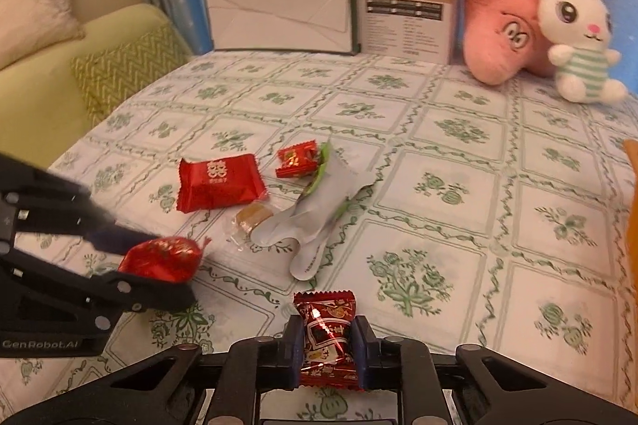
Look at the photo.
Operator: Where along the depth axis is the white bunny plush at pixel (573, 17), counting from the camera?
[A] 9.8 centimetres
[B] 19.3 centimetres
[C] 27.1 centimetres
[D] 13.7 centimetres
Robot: C
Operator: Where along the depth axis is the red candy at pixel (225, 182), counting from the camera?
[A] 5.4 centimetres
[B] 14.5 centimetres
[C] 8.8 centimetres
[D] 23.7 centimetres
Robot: D
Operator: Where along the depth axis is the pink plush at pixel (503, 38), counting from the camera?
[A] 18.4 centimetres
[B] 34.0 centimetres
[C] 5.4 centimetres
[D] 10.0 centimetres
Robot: B
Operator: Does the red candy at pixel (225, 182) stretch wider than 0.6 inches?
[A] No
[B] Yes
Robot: B
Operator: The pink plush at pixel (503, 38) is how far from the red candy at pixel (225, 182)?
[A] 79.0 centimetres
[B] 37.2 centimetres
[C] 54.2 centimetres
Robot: B
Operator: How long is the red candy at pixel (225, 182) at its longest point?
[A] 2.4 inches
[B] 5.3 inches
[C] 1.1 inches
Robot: A
